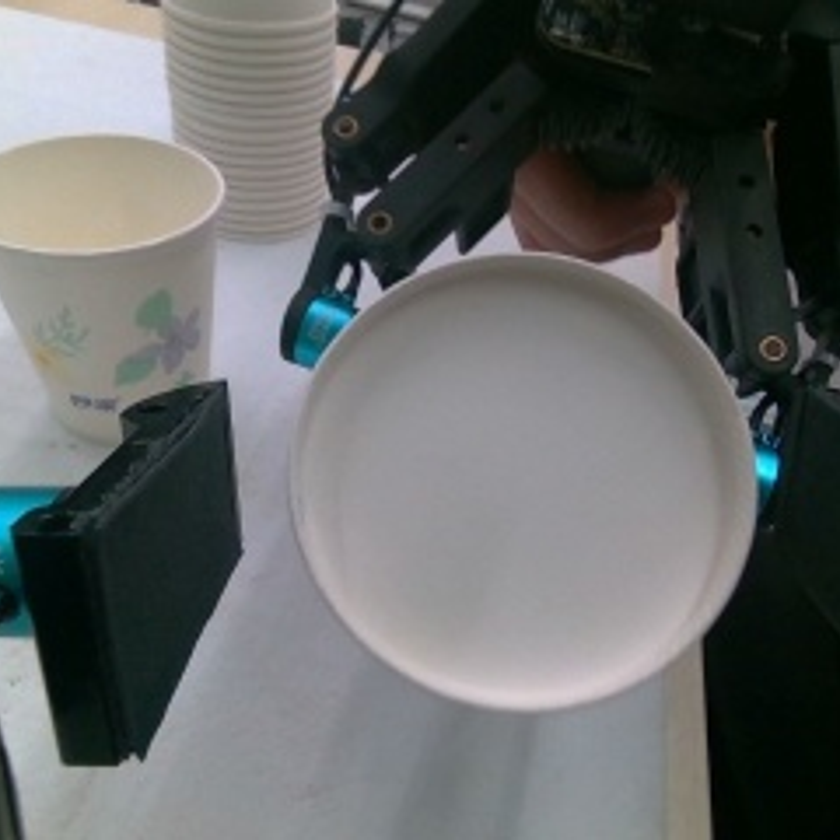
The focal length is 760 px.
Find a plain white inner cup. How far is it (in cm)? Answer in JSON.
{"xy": [526, 460], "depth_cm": 11.1}
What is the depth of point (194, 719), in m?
0.194
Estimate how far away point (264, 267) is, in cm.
34.0
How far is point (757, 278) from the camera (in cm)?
14.7
